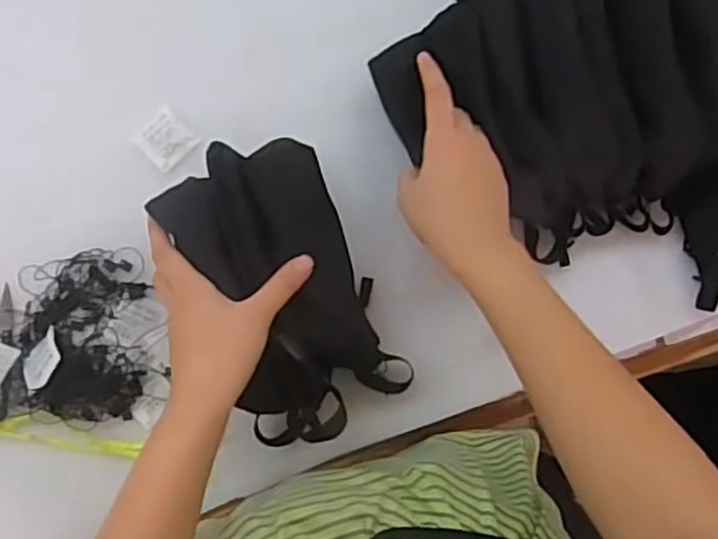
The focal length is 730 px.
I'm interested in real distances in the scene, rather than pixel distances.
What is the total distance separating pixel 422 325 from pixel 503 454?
0.400 ft

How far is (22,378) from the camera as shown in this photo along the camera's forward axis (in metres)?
0.55

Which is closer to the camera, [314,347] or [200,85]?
[314,347]

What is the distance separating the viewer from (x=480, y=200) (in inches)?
18.95

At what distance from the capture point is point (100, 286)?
1.879 feet

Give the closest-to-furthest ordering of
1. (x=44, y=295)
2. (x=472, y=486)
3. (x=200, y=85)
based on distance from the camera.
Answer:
(x=472, y=486) < (x=44, y=295) < (x=200, y=85)

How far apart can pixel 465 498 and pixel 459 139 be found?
240 millimetres

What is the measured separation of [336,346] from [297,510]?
134 mm

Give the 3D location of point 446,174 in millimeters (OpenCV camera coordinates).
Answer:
(60, -65, 495)

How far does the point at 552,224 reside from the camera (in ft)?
2.01

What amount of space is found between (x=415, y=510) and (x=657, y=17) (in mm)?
403

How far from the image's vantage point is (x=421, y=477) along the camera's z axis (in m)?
0.45

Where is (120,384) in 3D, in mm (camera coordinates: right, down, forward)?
(-181, 87, 560)

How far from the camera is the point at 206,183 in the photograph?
0.51 meters

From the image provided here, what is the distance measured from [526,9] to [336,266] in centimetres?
24.3

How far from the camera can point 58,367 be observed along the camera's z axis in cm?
53.8

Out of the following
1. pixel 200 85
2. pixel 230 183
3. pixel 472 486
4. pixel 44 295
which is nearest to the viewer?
pixel 472 486

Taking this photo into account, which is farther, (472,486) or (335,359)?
(335,359)

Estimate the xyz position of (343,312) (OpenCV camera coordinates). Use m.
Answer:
(-0.011, 0.031, 0.532)

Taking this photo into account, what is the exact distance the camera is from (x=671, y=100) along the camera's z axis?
532 mm

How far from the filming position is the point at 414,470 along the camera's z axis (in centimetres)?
46.0

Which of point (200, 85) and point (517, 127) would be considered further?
point (200, 85)

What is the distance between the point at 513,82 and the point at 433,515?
12.36 inches
